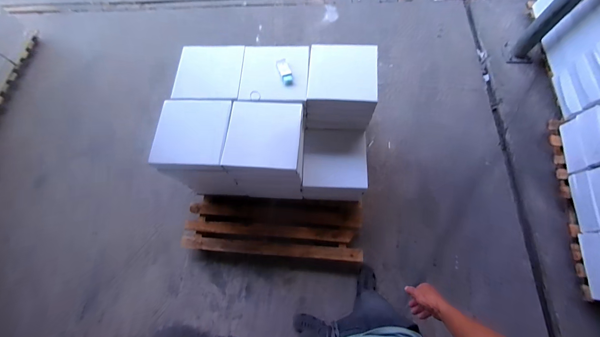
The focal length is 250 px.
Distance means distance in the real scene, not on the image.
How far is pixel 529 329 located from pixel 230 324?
62.50 inches

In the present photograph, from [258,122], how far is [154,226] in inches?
40.73

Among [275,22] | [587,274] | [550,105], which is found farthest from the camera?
[275,22]

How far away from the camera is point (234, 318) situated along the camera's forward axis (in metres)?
1.408

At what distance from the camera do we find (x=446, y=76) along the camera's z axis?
6.224 ft

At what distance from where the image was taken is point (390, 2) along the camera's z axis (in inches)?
86.82

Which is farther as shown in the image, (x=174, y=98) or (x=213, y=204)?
(x=213, y=204)

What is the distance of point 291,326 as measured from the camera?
1.367 meters

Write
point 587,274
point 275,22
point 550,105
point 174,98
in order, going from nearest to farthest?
point 174,98, point 587,274, point 550,105, point 275,22

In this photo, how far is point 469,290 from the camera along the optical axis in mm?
1388

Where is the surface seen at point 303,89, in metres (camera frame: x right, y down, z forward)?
(0.016, -0.366, 1.176)

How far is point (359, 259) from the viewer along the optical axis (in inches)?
54.59

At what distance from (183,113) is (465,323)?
3.992 feet

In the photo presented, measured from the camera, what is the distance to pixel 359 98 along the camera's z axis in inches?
45.44

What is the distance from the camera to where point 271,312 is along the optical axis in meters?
1.401

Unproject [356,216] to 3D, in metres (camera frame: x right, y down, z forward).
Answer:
(0.325, 0.275, 1.452)

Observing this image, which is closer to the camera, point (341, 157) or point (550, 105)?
point (341, 157)

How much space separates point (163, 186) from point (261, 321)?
3.381 ft

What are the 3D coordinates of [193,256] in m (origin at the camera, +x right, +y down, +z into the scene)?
(-0.635, 0.525, 1.514)

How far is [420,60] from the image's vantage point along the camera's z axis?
6.390 feet

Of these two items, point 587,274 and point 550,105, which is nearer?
point 587,274

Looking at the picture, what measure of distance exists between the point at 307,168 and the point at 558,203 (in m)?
1.525

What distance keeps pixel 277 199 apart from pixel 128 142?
124.4 centimetres
